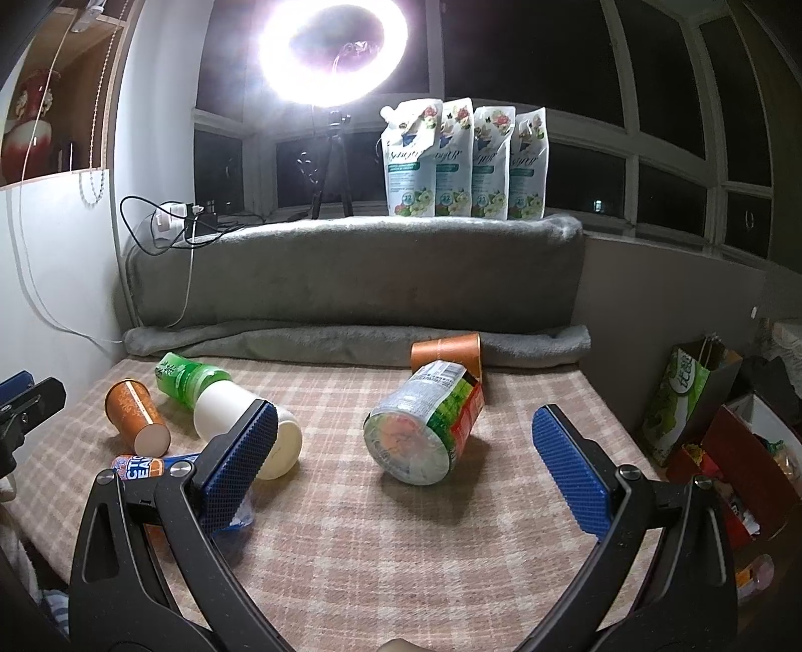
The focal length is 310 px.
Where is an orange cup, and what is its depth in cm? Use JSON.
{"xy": [463, 349], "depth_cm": 34.9}
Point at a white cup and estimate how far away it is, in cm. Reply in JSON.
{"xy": [224, 401], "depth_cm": 24.0}
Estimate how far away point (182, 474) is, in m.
0.06
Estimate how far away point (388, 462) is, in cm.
24.0
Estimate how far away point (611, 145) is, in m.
0.93
